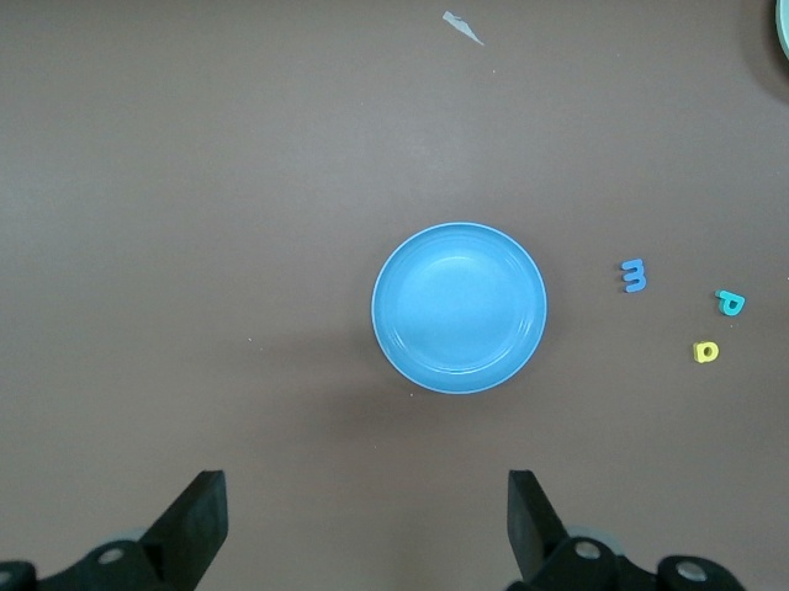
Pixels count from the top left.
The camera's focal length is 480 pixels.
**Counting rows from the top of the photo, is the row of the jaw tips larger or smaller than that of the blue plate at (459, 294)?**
larger

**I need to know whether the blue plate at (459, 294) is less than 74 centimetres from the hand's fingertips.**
yes

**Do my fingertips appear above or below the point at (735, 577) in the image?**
above

